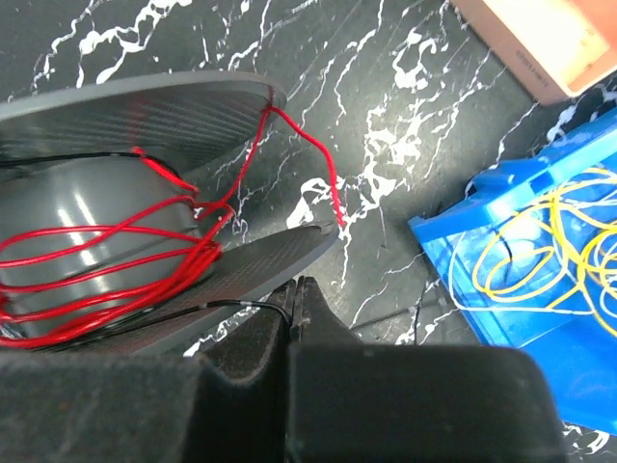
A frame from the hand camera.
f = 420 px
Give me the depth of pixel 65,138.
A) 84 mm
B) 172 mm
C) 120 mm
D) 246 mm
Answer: C)
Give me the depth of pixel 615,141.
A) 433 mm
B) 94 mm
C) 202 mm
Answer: C)
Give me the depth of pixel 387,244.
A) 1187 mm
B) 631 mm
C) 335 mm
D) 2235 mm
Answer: C)
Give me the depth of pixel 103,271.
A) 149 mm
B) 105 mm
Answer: A)
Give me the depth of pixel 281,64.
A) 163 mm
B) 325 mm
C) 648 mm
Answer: B)
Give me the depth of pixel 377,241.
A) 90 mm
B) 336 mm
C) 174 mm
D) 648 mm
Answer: B)
